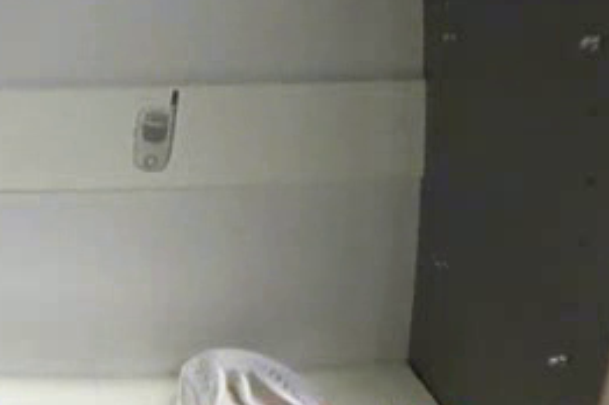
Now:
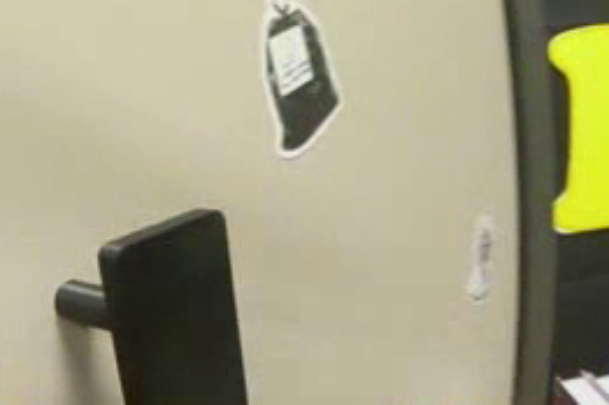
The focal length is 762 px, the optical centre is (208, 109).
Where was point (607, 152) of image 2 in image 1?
hidden
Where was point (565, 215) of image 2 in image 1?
hidden
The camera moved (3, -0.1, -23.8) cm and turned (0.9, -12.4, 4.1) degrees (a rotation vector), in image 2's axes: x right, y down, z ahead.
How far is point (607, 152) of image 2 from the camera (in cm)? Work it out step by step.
Match in image 1: hidden, so can't triangulate
Depth ~ 91.8 cm
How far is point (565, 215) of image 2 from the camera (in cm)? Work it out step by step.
Match in image 1: hidden, so can't triangulate
Depth ~ 93.2 cm
